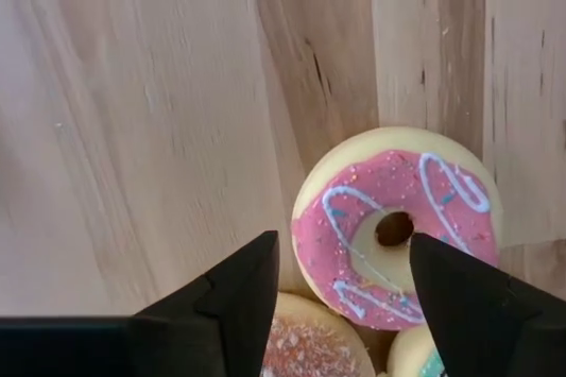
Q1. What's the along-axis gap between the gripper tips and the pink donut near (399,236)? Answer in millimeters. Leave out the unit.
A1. 39

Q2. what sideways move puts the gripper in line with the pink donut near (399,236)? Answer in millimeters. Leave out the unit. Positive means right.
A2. 26

